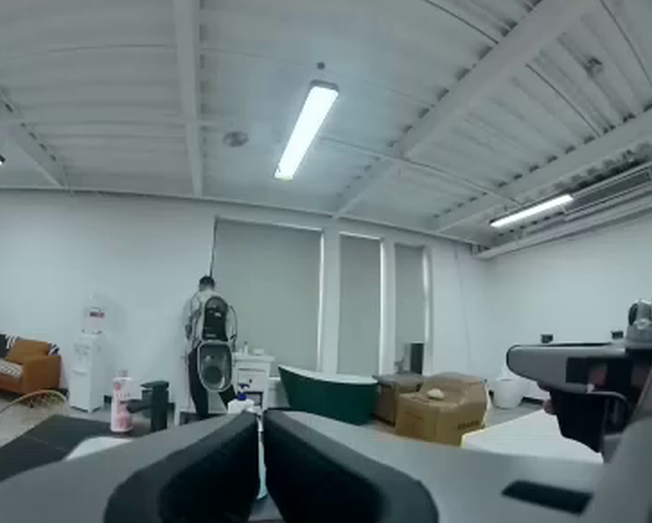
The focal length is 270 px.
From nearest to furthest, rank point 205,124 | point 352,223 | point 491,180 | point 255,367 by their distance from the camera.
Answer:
1. point 205,124
2. point 255,367
3. point 491,180
4. point 352,223

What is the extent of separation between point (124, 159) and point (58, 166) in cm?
92.9

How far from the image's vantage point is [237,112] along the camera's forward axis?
6.668 ft

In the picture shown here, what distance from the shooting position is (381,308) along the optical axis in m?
4.060

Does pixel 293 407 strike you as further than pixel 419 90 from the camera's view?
Yes

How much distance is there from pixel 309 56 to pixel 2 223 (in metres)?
4.169

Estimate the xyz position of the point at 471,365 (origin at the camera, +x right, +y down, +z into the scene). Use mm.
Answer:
(2562, 1733, 4471)

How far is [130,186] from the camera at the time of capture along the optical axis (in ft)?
8.856

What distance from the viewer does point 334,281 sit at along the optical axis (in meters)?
3.814

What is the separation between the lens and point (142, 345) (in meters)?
2.582

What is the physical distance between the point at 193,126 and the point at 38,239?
2665 millimetres

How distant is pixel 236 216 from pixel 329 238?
1349 millimetres

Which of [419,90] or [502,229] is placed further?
[502,229]

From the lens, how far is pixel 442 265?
4.564 metres

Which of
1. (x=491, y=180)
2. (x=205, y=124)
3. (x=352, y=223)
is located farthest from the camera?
(x=352, y=223)

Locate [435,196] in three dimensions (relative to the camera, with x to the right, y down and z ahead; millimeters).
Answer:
(1466, -845, 3614)

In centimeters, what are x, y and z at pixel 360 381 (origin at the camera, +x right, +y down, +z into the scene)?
(43.5, 138.2, 305.3)

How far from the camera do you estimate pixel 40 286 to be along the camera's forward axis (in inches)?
83.06

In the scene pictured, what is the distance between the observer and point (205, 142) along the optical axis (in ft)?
7.769

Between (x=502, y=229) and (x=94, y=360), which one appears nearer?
(x=94, y=360)

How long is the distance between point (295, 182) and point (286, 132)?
37.46 inches

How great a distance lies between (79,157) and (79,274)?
143.4 cm

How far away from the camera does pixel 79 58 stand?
1.119 metres
